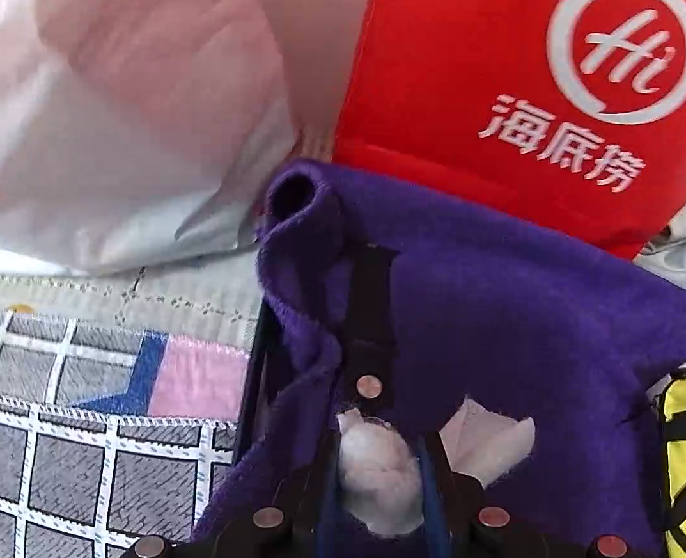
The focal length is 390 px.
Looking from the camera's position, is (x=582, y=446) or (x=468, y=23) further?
(x=582, y=446)

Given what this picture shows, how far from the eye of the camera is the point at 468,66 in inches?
5.95

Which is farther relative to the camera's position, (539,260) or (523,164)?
(539,260)

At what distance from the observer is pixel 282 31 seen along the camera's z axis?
0.683 ft

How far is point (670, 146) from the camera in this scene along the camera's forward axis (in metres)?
0.153

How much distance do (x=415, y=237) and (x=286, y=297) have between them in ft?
0.320

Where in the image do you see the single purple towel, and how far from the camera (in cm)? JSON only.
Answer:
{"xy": [513, 334], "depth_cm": 20.1}

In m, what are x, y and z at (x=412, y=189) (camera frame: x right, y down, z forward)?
(0.036, -0.048, 0.204)

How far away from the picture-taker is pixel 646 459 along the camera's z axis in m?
0.166

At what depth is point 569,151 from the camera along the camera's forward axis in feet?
0.573

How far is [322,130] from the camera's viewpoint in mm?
208

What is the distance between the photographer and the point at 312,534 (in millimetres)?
67

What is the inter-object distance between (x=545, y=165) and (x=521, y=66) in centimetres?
6.0

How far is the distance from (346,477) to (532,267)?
179 mm

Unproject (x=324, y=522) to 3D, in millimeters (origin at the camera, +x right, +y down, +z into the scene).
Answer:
(-5, 52, 74)

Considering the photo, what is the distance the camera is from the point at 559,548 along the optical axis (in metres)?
0.058

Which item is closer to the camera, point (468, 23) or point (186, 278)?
point (468, 23)

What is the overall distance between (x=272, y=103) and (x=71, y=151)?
0.097 metres
